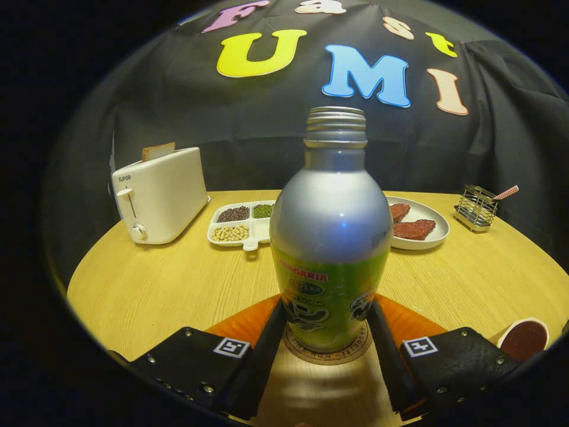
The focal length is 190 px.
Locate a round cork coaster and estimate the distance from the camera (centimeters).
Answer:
(327, 359), 11.7 centimeters

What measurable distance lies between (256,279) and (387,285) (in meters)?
0.16

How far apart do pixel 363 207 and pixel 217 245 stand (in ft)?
0.92

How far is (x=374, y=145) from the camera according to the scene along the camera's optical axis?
563 millimetres

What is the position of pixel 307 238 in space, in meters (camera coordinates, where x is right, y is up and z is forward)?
(0.009, -0.011, 0.077)

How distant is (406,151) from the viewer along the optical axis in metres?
0.56

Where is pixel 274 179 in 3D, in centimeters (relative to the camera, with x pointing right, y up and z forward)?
(-3.6, 12.0, 60.7)

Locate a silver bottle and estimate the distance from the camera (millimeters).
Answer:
(330, 237), 74 millimeters

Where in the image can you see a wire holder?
(476, 208)

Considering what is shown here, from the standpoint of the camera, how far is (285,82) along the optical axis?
1.578 feet

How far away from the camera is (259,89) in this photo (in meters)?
0.49

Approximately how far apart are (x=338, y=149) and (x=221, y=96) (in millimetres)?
624

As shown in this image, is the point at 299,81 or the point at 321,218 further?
the point at 299,81

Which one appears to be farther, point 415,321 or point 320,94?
point 320,94

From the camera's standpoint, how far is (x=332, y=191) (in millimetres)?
78

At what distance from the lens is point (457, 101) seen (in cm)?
42.4

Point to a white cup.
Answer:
(524, 340)

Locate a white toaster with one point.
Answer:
(159, 195)

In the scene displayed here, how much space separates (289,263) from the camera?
86 mm

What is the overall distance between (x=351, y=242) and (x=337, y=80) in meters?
0.66

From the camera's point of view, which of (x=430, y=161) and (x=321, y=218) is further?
(x=430, y=161)

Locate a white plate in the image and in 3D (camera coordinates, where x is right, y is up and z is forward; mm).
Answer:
(438,230), at (272, -33, 266)

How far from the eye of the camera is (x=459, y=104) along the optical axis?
42.8 centimetres
